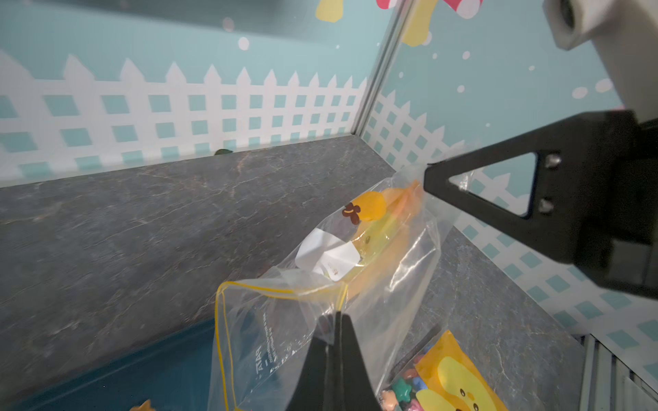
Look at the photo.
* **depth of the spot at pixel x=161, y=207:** 0.374 m
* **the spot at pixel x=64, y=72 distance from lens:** 0.319 m
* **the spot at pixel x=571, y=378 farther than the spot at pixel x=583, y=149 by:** 0.280 m
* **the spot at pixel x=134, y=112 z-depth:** 0.396 m
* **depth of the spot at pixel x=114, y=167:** 0.428 m
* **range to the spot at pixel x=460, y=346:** 0.370 m
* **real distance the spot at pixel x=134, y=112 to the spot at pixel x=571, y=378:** 0.861 m
